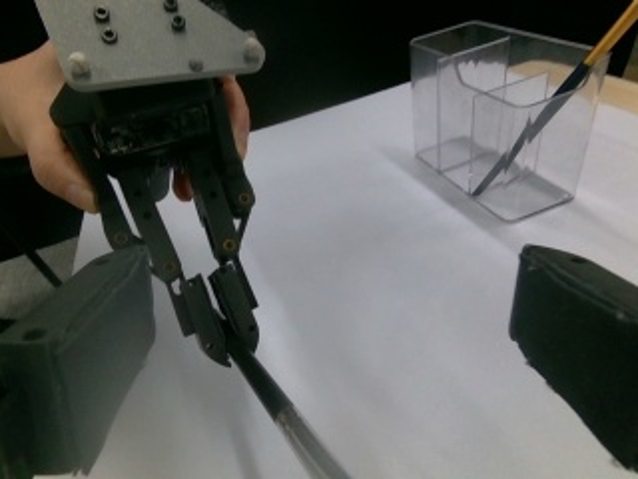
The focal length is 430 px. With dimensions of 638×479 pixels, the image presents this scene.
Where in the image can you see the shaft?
(276, 406)

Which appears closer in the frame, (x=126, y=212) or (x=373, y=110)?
(x=126, y=212)

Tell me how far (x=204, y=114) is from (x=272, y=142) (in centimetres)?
29.9

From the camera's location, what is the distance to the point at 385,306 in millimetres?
264

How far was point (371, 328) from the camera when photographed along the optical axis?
0.253 meters

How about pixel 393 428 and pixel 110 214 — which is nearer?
pixel 110 214

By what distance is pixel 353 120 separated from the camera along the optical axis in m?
0.478

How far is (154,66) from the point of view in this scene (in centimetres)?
12.3

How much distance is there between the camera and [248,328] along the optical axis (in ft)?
0.581

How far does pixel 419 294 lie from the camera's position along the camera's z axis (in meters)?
0.268

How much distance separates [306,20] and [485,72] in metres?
0.575

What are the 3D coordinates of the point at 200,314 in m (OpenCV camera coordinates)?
(-0.047, 0.030, 0.169)

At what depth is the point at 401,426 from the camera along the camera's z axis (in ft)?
0.674

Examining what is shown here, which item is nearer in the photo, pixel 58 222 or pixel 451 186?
pixel 451 186

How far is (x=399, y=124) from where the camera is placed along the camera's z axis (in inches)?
17.78

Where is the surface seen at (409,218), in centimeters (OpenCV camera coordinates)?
(6.7, -1.6, 32.7)

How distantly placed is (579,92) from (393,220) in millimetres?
138

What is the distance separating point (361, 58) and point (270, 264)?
26.85 inches
